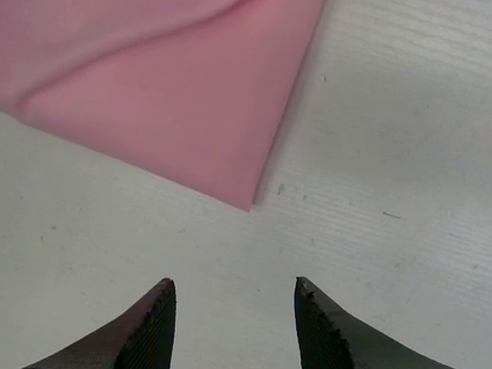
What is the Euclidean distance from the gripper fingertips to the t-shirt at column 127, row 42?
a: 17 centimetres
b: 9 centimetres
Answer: a
